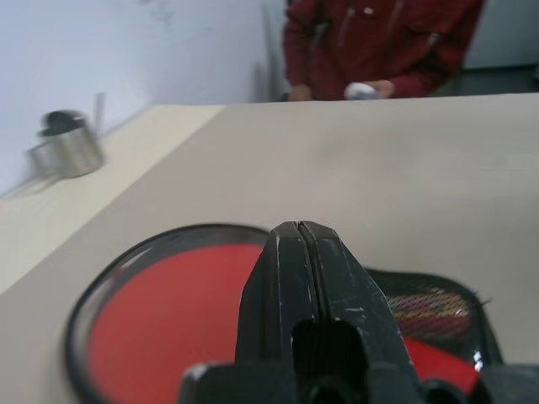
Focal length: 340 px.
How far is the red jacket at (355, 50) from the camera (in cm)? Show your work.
True size ≈ 47.3 cm
Edges: (285, 50), (466, 50)
Apparent size = 466 - 285 = 181 px
Depth = focal length · true size / apparent size = 340 · 47.3 / 181 = 88.9 cm
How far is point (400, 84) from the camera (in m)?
0.86
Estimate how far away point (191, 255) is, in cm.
30.7
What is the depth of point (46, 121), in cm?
55.4
